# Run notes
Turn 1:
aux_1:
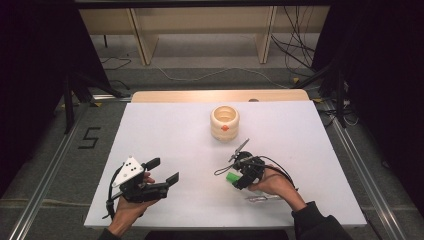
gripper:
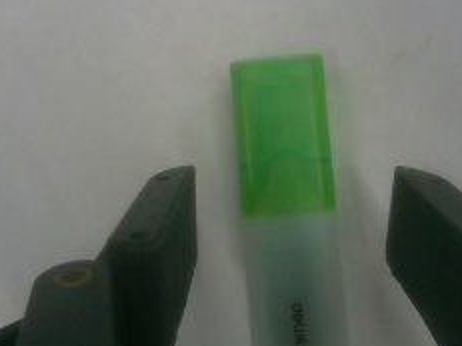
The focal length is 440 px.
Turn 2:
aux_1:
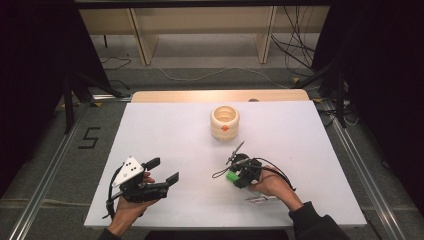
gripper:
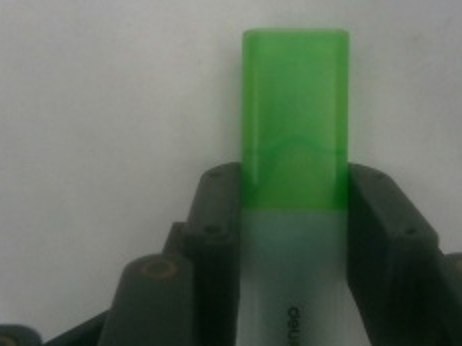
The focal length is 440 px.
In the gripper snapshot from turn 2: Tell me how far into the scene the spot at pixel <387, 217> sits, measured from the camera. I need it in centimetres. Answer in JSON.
{"result_cm": 7.0}

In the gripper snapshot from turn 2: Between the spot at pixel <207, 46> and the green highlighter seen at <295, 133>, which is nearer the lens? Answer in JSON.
{"result": "green highlighter seen at <295, 133>"}

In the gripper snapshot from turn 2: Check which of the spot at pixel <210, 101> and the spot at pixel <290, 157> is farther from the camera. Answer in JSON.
{"result": "spot at pixel <210, 101>"}

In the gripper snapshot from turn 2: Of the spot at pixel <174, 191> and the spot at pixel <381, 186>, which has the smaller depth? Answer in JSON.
{"result": "spot at pixel <381, 186>"}

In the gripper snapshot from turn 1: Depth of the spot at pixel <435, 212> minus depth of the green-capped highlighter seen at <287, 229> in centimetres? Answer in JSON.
{"result_cm": -3.0}

